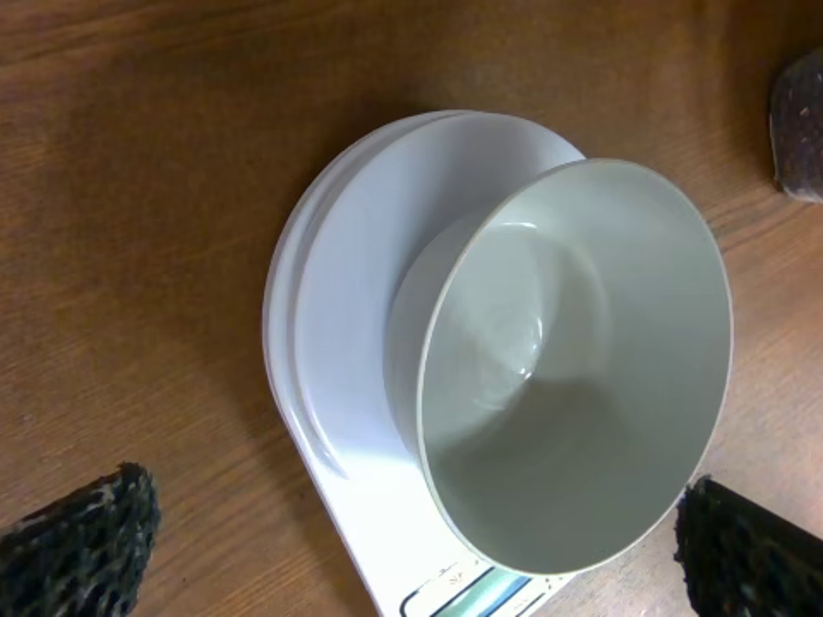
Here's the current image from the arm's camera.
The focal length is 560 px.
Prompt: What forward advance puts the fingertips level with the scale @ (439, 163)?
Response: 11.0cm

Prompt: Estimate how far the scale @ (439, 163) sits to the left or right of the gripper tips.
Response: right by 0.5cm

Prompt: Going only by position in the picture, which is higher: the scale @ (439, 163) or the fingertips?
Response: the scale @ (439, 163)

